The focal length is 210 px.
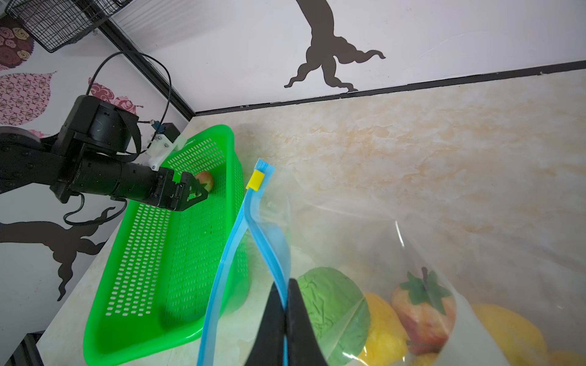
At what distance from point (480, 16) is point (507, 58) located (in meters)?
0.09

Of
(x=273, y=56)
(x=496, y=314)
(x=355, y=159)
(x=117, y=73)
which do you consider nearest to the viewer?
(x=496, y=314)

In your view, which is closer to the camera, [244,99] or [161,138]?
[161,138]

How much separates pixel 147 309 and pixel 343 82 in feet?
1.97

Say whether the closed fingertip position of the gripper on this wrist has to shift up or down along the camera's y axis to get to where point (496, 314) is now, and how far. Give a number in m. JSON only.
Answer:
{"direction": "down", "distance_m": 0.075}

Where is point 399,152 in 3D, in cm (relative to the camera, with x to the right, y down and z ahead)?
(19.7, -3.4, 35.0)

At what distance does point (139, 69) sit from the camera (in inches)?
26.79

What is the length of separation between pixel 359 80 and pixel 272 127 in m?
0.24

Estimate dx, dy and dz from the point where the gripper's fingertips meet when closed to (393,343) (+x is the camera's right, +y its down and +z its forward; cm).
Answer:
(9.6, 8.8, 8.3)

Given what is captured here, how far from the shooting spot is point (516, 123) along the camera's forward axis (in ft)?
0.97

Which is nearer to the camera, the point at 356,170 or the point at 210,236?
the point at 356,170

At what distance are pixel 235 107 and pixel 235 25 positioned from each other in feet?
0.82

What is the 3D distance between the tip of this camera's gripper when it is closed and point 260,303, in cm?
26.2

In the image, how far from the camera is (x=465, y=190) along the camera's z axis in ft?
0.92

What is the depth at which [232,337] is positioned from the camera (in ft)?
1.00

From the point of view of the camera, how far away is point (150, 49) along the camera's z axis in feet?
2.13

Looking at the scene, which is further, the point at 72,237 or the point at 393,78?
the point at 72,237

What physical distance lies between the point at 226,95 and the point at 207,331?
0.67 metres

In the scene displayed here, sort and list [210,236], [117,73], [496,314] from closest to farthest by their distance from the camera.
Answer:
[496,314] → [210,236] → [117,73]

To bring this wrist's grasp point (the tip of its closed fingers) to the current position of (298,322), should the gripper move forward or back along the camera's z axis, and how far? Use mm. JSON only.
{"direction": "back", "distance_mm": 26}

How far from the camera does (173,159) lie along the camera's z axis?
1.651ft

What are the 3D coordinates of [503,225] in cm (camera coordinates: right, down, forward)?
(26.0, 5.8, 24.4)

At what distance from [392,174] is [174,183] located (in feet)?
1.24

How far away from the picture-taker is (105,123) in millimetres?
288

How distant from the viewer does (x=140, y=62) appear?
0.67 m

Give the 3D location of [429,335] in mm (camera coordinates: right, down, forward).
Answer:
(127, 133, 179)

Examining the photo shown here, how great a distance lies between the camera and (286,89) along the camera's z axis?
582mm
